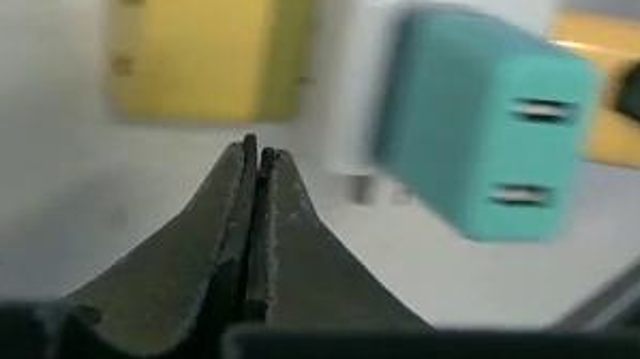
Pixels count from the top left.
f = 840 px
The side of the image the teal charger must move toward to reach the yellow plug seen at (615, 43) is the right.
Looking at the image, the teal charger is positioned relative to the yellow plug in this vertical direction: down.
